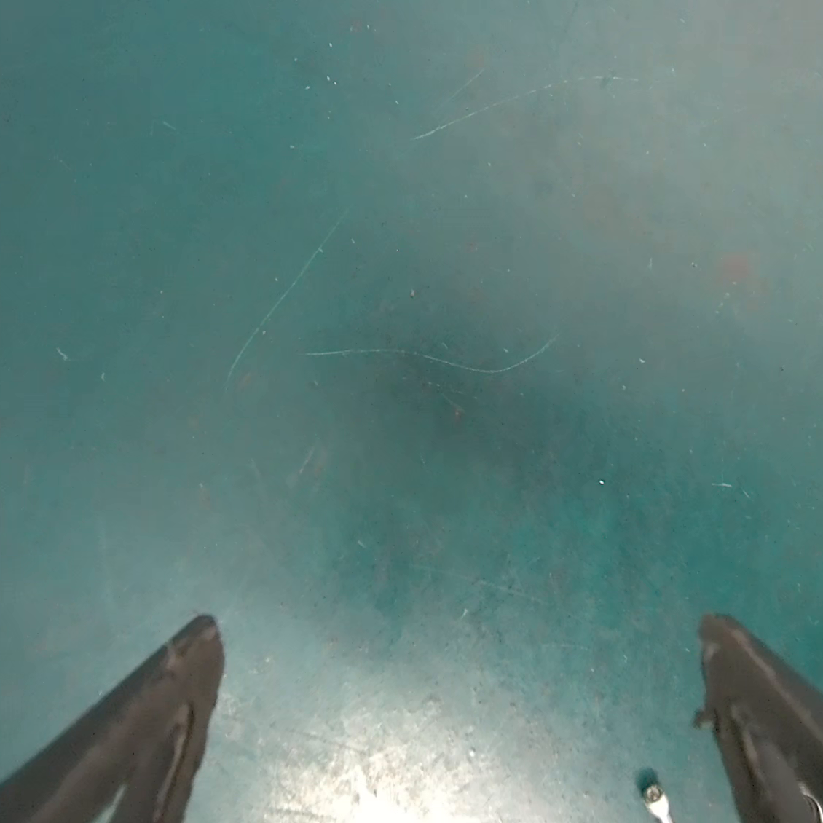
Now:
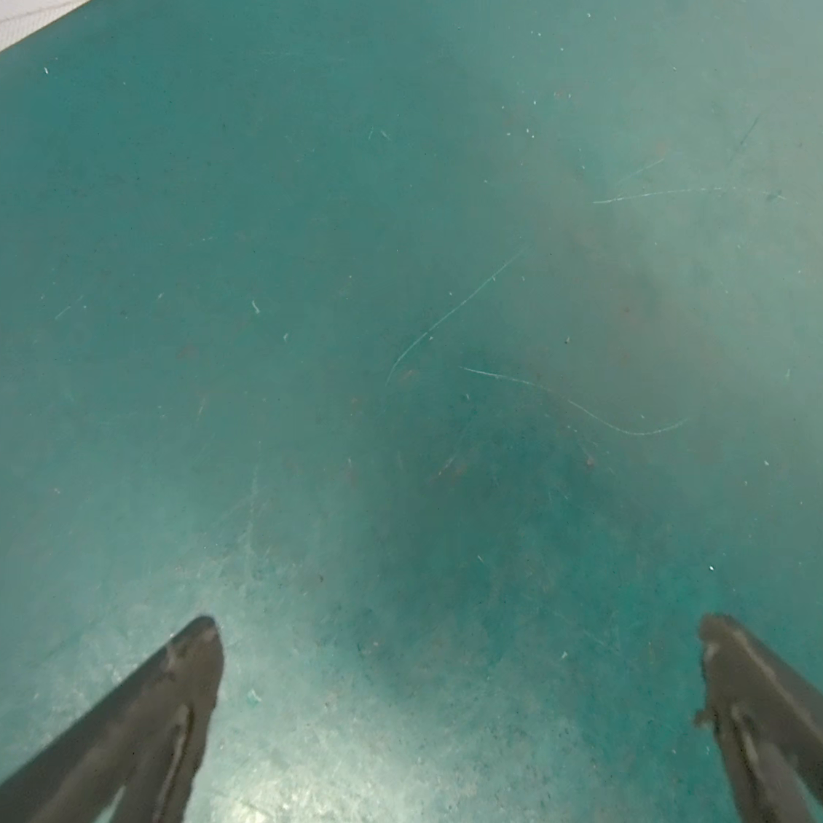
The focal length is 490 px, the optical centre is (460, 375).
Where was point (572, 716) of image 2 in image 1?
[484, 667]
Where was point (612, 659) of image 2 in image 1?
[515, 600]
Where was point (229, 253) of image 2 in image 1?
[20, 303]
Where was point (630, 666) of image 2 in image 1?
[534, 601]
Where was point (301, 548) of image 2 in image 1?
[168, 588]
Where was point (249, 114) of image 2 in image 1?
[10, 144]
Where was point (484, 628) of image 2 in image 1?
[378, 610]
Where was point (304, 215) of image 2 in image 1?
[97, 238]
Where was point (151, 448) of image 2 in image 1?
out of view
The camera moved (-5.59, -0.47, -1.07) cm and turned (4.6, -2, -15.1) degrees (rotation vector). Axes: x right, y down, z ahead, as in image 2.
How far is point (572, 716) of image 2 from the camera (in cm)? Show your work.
Same point in image 1: (484, 667)
Lens distortion: small, but non-square pixels can throw off triangulation
Depth by eye ~ 18.4 cm
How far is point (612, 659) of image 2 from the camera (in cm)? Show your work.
Same point in image 1: (515, 600)
Lens distortion: small, but non-square pixels can throw off triangulation
Depth by eye ~ 19.2 cm
